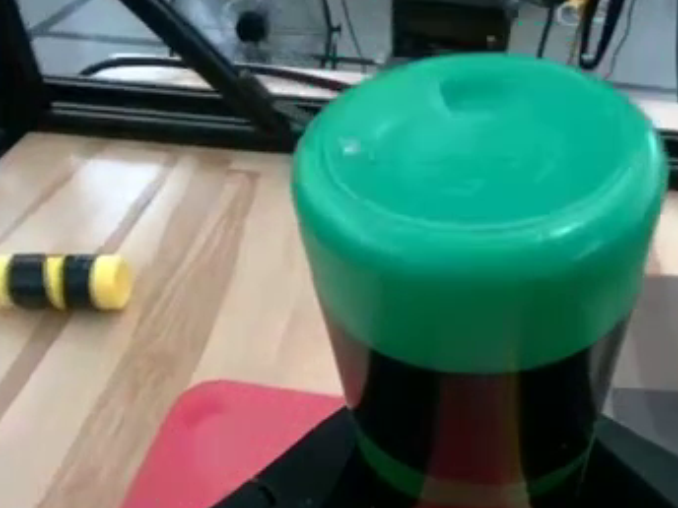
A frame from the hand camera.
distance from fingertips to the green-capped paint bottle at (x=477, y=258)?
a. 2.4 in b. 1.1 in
a

